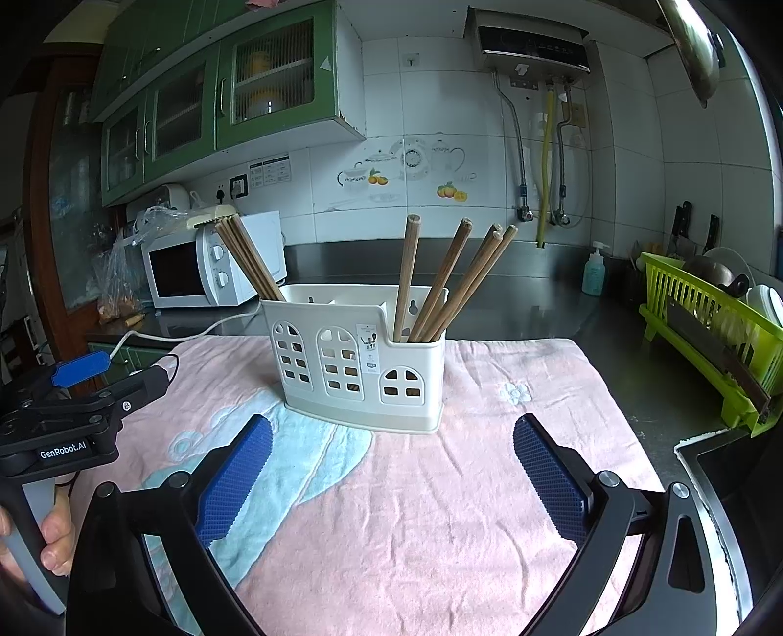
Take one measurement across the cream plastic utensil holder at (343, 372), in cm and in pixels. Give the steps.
True span ≈ 15.6 cm
Edge pixels: (350, 425), (354, 284)
Span in pixels = √((354 − 350)² + (425 − 284)²) = 141 px
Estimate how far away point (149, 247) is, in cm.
73.2
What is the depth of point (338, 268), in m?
1.035
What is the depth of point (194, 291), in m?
0.772
